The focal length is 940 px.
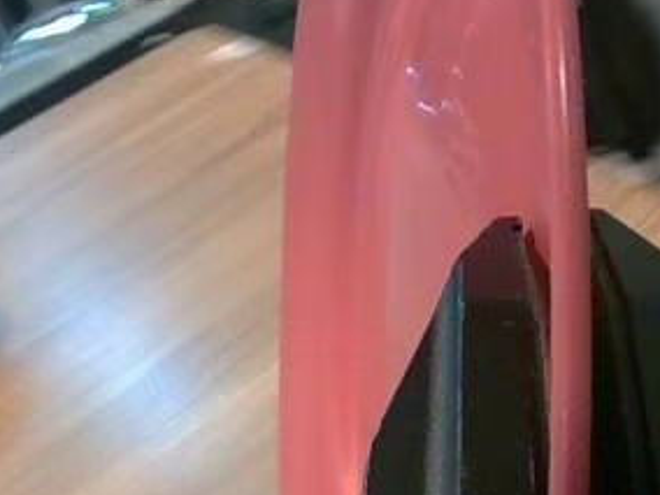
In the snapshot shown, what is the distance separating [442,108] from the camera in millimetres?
159

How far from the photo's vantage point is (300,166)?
224 millimetres

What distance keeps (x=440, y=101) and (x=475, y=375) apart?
9.2 cm

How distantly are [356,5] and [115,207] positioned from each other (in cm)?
38.2

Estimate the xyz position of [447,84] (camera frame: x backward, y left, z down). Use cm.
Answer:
(-15.6, -2.0, -2.7)

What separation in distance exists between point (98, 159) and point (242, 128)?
0.125 meters

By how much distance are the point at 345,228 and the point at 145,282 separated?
26.0 centimetres

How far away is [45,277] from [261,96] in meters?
0.180

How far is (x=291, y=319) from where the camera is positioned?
228mm

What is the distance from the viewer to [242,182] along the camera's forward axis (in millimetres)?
503

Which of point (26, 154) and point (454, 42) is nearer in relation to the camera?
point (454, 42)

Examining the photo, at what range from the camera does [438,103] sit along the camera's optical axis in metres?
0.161

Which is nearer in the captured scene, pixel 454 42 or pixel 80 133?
pixel 454 42

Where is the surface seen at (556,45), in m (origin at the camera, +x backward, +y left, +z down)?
(-0.070, -0.017, -0.016)

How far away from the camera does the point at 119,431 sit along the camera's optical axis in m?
0.362

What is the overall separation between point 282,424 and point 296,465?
1.2 cm

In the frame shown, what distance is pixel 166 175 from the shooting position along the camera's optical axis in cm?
56.3

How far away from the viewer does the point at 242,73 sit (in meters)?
0.669

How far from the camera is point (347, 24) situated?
197 mm

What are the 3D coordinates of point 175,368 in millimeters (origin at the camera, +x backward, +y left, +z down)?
(-379, 58, 45)
